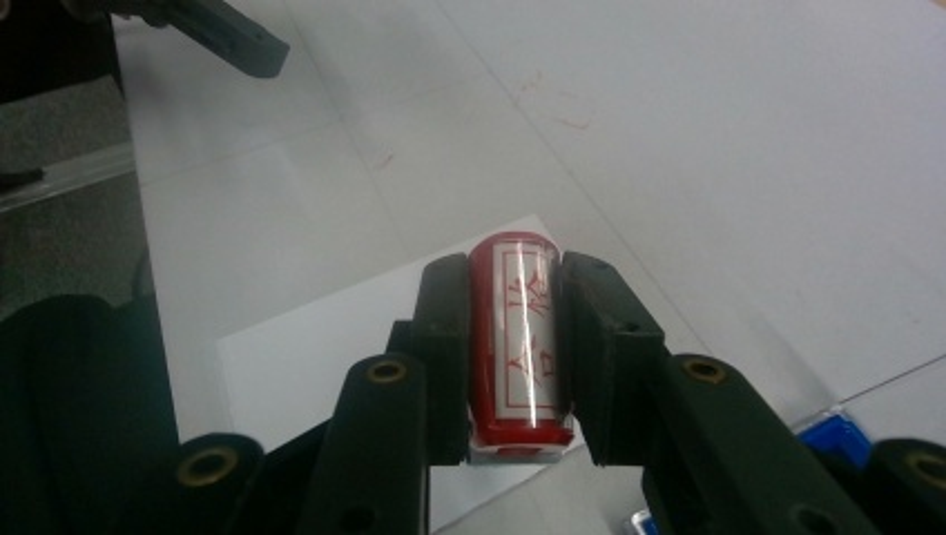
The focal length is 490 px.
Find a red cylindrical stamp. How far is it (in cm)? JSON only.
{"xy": [520, 422], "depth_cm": 8.2}
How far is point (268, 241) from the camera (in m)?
0.223
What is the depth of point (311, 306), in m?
0.206
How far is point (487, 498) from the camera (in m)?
0.167
